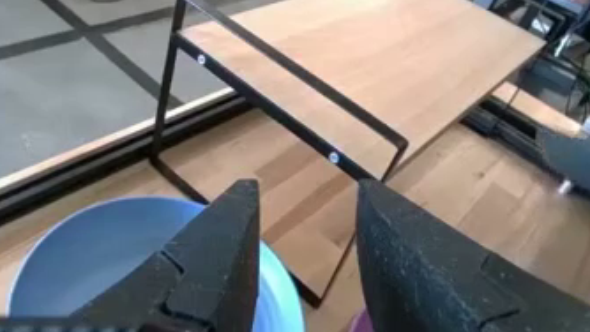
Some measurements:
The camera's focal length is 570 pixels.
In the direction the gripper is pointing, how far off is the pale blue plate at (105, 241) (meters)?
0.274 meters

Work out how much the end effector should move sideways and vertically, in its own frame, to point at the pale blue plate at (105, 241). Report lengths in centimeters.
left: 13.1 centimeters and down: 18.7 centimeters

